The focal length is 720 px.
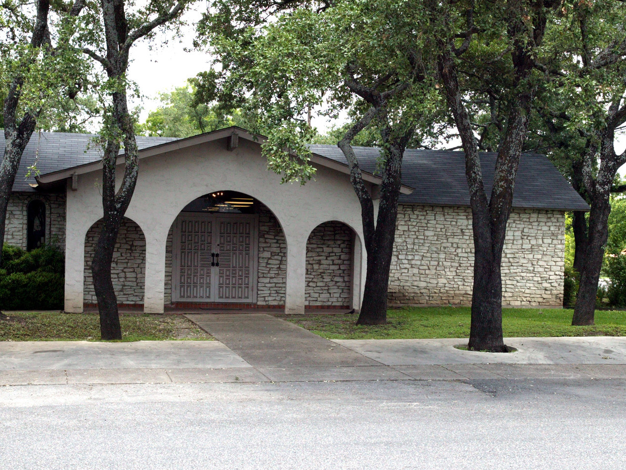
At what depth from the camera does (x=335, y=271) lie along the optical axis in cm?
1917

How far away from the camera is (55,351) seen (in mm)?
10776

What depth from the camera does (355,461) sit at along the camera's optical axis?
558 cm

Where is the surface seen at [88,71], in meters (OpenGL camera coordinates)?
(-3.49, 2.54, -11.15)

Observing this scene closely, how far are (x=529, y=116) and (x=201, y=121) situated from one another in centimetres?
2611

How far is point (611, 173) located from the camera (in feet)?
49.3

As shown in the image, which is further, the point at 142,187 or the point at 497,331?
the point at 142,187

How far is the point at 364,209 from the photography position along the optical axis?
1491 cm

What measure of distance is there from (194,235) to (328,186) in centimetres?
375

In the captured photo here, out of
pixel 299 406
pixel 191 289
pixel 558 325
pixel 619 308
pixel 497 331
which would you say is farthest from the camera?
pixel 619 308

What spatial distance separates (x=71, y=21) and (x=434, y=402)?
25.4ft

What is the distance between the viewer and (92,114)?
11113mm

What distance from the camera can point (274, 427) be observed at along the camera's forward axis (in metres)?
6.62

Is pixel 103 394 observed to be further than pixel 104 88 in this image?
No

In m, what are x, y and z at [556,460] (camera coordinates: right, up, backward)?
(1.92, -1.77, -5.71)

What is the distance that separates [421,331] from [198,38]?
24.5 feet

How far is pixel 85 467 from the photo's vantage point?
5.21 metres

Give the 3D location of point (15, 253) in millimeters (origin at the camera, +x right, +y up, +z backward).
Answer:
(-6862, -427, -16536)

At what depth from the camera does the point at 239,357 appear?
1082 centimetres

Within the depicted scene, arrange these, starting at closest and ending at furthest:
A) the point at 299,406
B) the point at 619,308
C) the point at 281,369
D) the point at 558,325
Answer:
the point at 299,406, the point at 281,369, the point at 558,325, the point at 619,308

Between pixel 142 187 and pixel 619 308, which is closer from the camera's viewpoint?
pixel 142 187

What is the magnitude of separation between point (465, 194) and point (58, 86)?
12.1m

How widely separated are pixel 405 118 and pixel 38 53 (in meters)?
6.34
